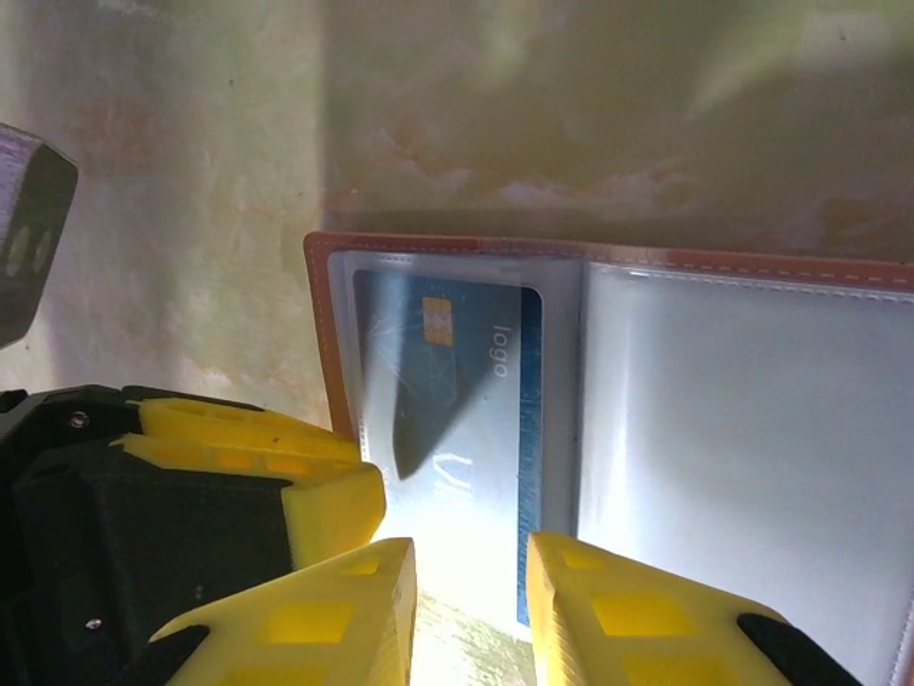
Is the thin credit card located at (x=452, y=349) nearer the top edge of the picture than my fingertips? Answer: Yes.
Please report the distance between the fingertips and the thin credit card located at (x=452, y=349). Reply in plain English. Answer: Looks like 5.0 cm.
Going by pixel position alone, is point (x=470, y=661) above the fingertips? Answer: No.
